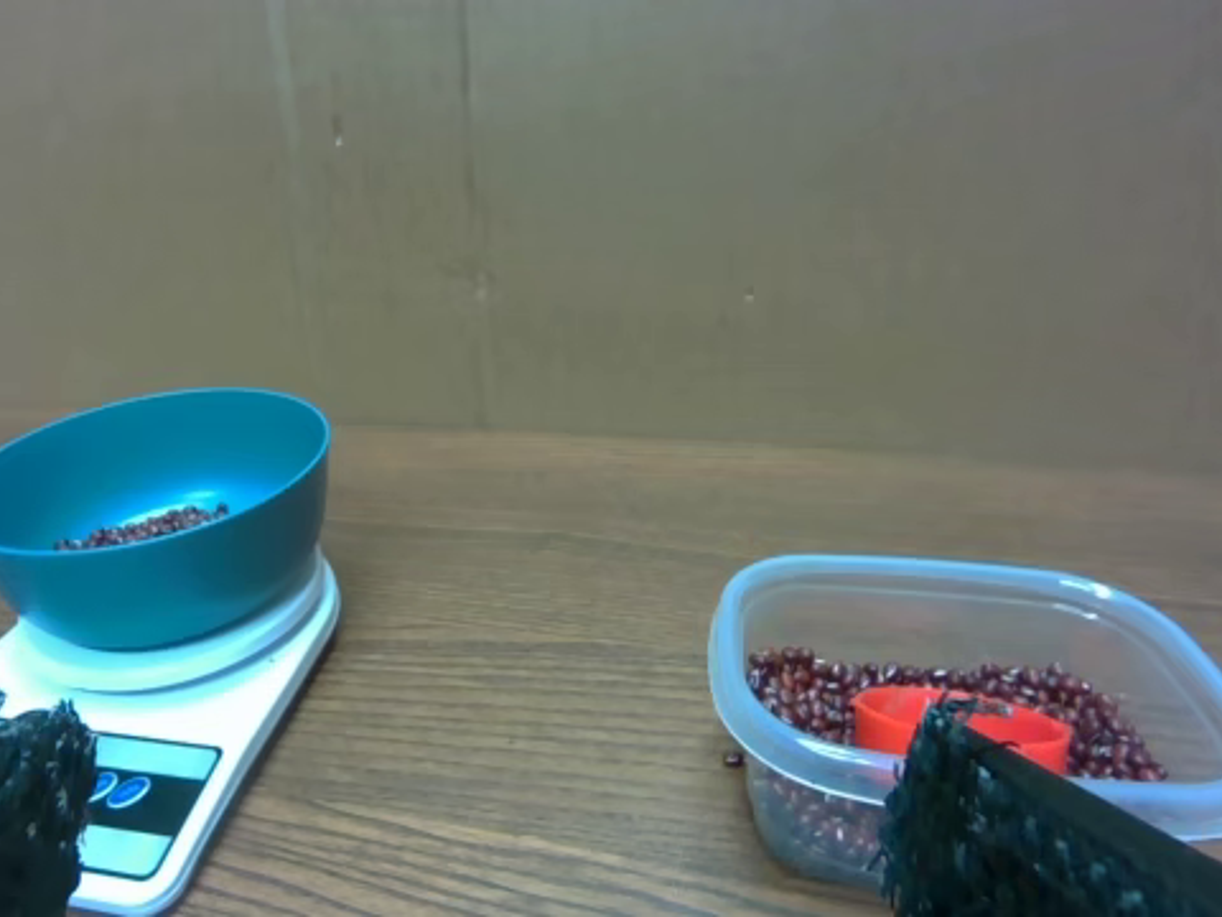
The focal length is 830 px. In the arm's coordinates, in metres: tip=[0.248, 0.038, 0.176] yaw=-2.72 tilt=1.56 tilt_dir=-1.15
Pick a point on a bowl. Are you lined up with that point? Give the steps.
Bowl: pixel (207, 447)
Spot straight below the gripper: below the image
Offset right in the image ≈ -0.171 m
Offset up in the image ≈ 0.347 m
Image right, in the arm's axes = (cos(yaw), sin(yaw)) = (cos(-2.72), sin(-2.72)) = (-0.912, -0.409)
Image up, in the arm's axes = (-sin(yaw), cos(yaw)) = (0.409, -0.912)
Move = offset right × image right + offset up × image up = -0.171 × (-0.912, -0.409) + 0.347 × (0.409, -0.912) = (0.298, -0.247) m
Goal = tip + move = (0.248, 0.038) + (0.298, -0.247) = (0.546, -0.209) m
Distance to move = √(0.298² + (-0.247)²) = 0.387 m
Lined up (within 0.02 m)? 0.387 ≥ 0.02, so no
